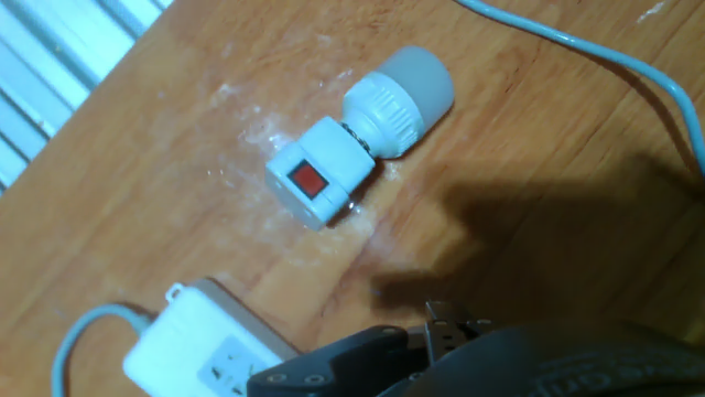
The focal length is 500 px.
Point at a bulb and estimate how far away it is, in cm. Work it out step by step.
Pixel: (398, 100)
Endpoints: (284, 204), (440, 63)
Size in pixels = sqrt((440 - 284)^2 + (204 - 63)^2) = 210 px
True size: about 12.0 cm
Depth = focal length * true size / size in pixels = 500 * 12.0 / 210 = 28.6 cm
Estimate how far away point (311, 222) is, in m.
0.278
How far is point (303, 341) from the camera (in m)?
0.335
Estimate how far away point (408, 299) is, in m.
0.333
